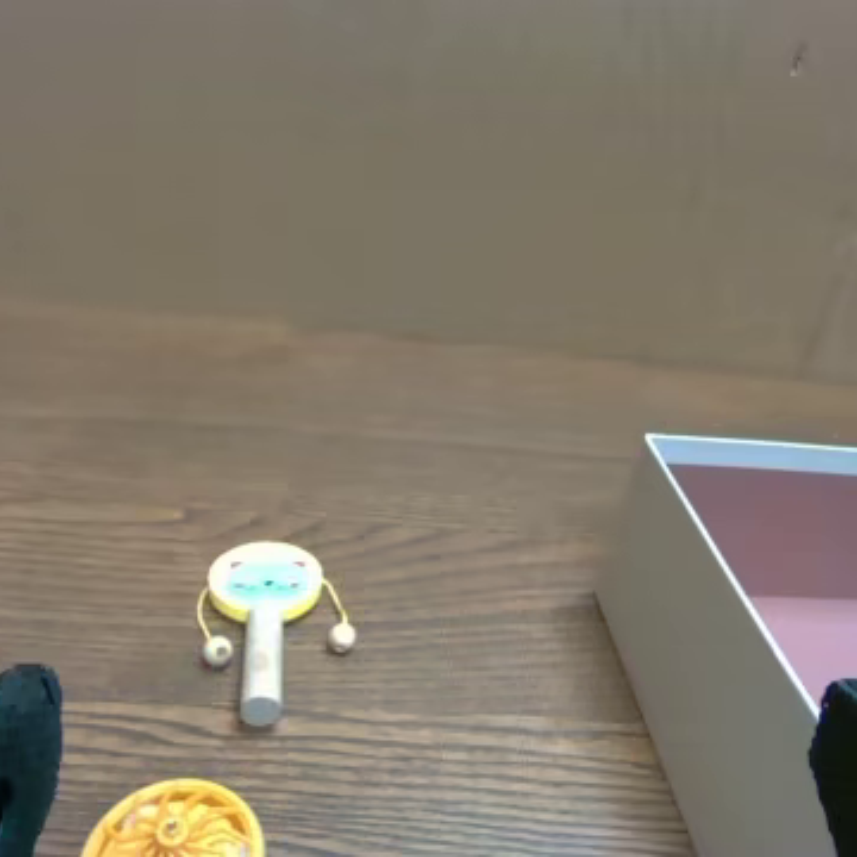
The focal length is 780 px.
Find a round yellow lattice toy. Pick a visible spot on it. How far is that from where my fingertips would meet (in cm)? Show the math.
Where the fingertips would meet: pixel (436, 704), depth ≈ 9.5 cm
Round yellow lattice toy: pixel (184, 820), depth ≈ 22.7 cm
Forward = object depth − fingertip depth = 22.7 − 9.5 = 13.2 cm
Right of the fingertips ≈ -7.6 cm
Down from the fingertips ≈ 8.1 cm
Total distance = √(forward² + right² + down²) = √(13.2² + (-7.6)² + 8.1²) = 17.3 cm
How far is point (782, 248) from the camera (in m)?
0.603
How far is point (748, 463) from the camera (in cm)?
35.0
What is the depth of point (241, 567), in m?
0.343
